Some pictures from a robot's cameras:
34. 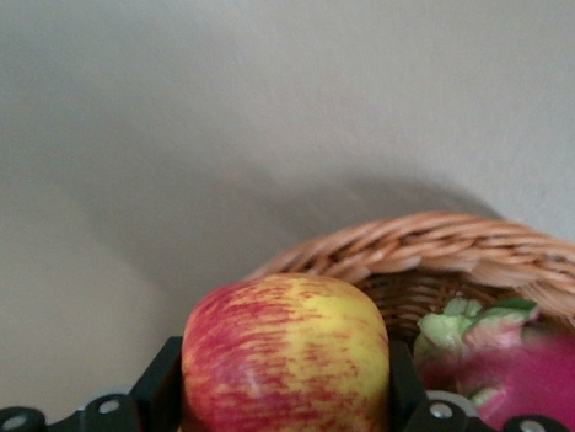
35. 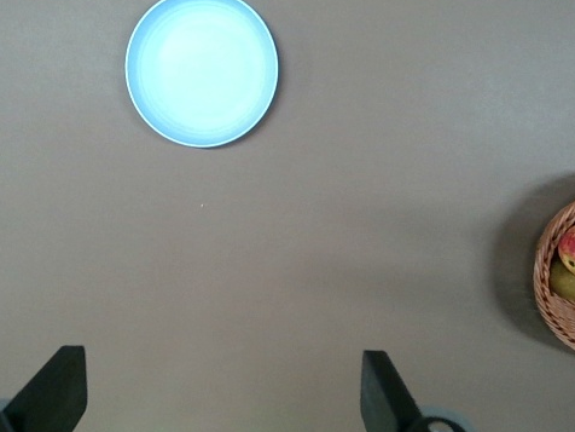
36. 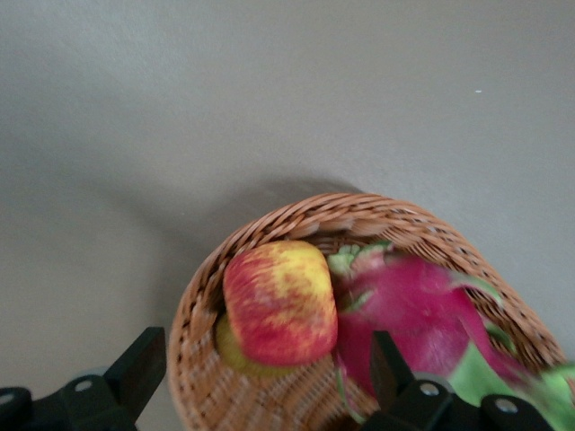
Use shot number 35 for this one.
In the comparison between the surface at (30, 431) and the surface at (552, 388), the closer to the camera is the surface at (30, 431).
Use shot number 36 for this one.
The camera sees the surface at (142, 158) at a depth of 26.6 centimeters.
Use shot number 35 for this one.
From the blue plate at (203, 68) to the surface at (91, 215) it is 26.0 centimeters.
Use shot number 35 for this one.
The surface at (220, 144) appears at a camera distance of 61.2 centimeters.
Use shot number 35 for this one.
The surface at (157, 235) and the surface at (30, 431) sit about 55.7 centimeters from each other.
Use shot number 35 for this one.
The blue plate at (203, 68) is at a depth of 60.7 centimeters.
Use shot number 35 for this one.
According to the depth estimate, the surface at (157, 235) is 65.5 centimeters from the camera.
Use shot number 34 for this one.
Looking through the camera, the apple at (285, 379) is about 11.7 centimeters away.
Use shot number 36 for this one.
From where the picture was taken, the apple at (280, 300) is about 17.2 centimeters away.
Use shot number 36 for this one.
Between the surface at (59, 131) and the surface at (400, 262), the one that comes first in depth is the surface at (400, 262).
